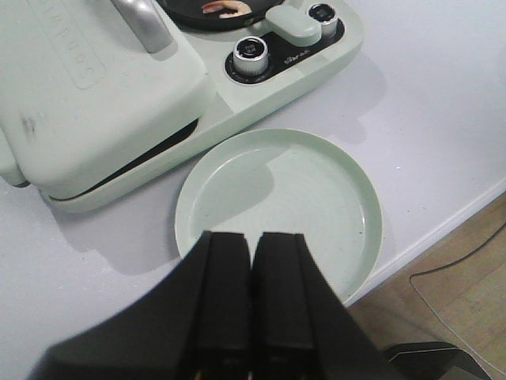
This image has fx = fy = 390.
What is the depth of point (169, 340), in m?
0.066
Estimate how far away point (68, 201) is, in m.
0.317
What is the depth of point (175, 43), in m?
0.309
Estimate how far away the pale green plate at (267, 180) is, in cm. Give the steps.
Physical size ≈ 18.2 cm
Opposite edges: (187, 177), (381, 233)
Size in the image = √((381 - 187)² + (233 - 177)²) = 202 px
Distance from the camera = focal length × physical size / size in the image = 390 × 18.2 / 202 = 35.1 cm
